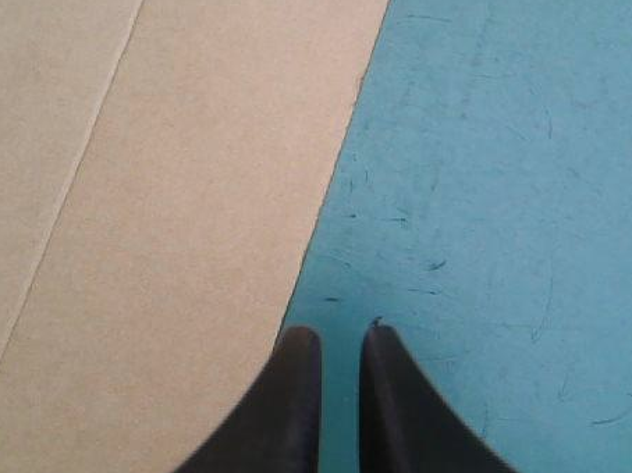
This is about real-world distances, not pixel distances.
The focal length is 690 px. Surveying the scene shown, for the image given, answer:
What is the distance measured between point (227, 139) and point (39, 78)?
0.263 ft

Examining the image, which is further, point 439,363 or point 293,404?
point 439,363

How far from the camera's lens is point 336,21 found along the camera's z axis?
0.283 metres

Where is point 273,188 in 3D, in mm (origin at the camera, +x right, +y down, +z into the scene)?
(-17, -19, 276)

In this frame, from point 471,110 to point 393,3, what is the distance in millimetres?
56

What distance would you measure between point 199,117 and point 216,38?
35mm

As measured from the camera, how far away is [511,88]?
280mm

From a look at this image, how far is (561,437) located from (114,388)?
17.0cm

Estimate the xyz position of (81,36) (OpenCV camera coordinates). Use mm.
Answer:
(-96, -82, 282)

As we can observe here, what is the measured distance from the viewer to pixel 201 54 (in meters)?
0.282

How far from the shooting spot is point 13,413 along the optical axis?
0.267 metres

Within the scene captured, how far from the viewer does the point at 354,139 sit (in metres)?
0.279

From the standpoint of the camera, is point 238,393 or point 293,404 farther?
point 238,393

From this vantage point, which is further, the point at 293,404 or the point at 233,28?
the point at 233,28

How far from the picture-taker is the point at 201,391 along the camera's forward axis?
0.878 feet

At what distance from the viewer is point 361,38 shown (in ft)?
0.926

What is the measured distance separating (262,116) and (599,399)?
0.172 m

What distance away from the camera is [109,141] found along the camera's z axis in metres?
0.278

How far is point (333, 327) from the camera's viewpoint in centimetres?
27.1

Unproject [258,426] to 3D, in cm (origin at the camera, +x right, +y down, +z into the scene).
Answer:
(-0.7, 2.4, 8.7)

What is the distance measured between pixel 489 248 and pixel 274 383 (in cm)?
19.1
